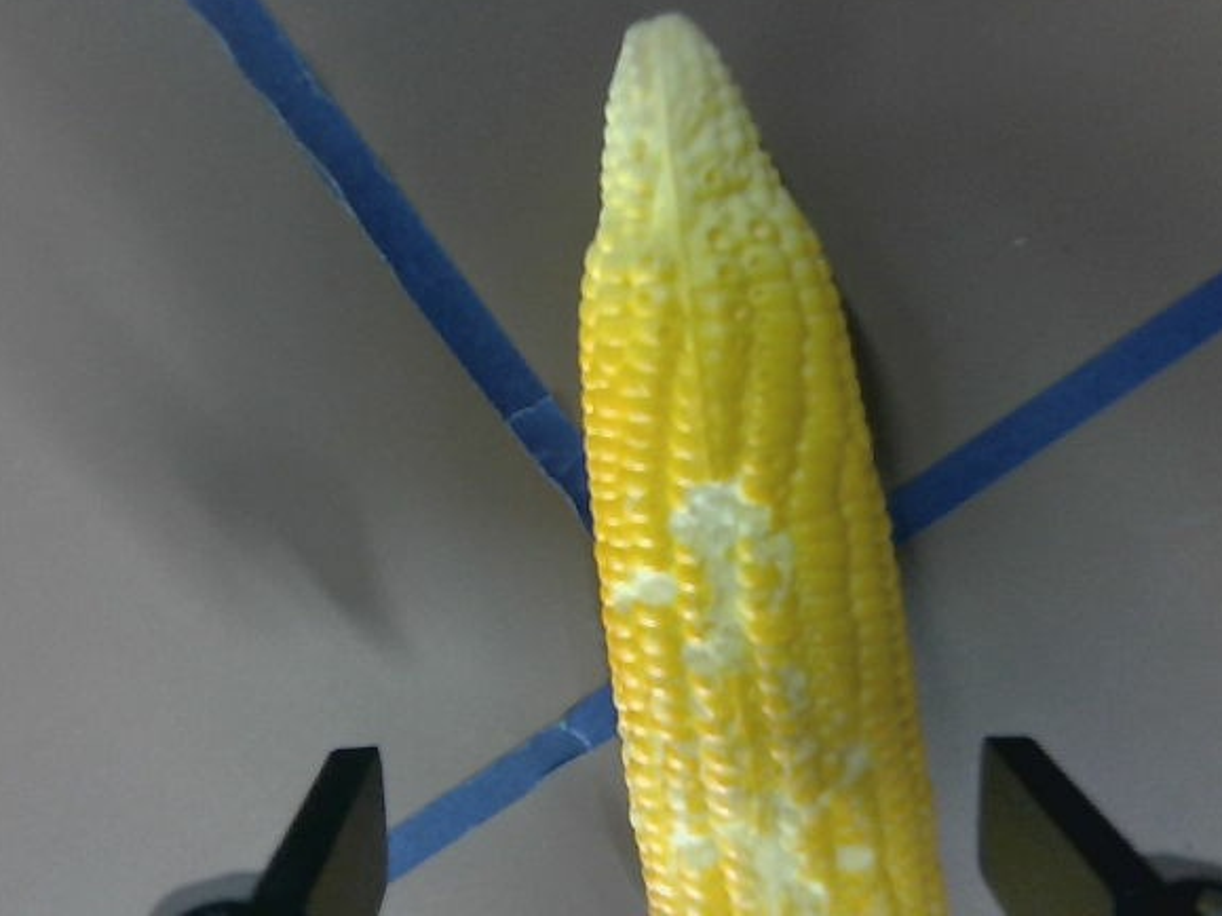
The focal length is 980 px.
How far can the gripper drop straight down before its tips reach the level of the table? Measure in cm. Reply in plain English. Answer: The drop is 3.7 cm.
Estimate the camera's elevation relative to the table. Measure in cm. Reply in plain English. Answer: The camera is at 18.2 cm.
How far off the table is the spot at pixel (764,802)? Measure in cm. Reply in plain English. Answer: Its height is 4.9 cm.
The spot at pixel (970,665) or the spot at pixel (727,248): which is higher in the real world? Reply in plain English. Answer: It's the spot at pixel (727,248).
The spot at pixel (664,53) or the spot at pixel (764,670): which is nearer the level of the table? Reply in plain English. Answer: The spot at pixel (664,53) is lower.
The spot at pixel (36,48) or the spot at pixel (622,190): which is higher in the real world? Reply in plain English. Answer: It's the spot at pixel (622,190).
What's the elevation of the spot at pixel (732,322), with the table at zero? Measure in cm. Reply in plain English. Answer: It's 4.2 cm up.
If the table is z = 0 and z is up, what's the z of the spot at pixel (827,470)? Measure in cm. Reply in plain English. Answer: Its height is 4.2 cm.
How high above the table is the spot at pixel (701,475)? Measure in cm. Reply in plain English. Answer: Its height is 4.4 cm.
